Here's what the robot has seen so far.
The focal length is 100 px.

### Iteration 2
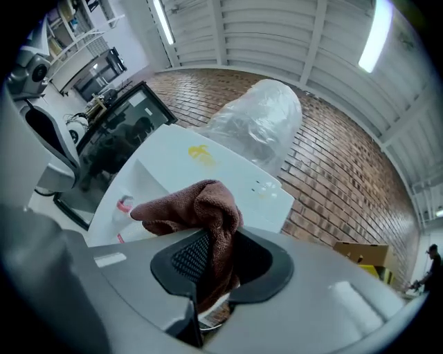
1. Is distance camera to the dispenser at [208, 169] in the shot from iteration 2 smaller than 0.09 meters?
no

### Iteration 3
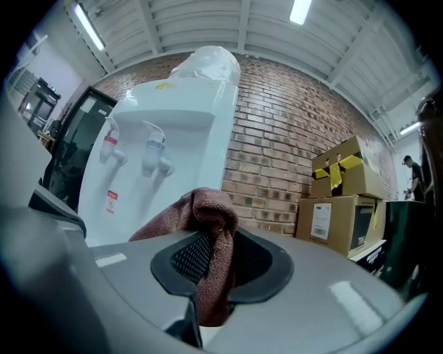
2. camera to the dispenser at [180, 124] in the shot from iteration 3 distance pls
0.173 meters
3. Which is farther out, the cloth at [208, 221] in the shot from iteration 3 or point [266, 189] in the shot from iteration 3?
point [266, 189] in the shot from iteration 3
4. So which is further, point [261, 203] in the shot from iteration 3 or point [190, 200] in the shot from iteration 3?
point [261, 203] in the shot from iteration 3
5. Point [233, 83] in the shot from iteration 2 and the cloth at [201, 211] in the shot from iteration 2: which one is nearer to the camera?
the cloth at [201, 211] in the shot from iteration 2
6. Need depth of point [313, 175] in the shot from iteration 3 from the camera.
0.463 meters
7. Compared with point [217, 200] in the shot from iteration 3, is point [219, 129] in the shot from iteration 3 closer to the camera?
no
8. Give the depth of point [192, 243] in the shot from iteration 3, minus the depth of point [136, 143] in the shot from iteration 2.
-0.462 meters
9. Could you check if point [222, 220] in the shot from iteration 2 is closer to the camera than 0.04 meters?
no
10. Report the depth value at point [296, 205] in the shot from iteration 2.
0.490 meters
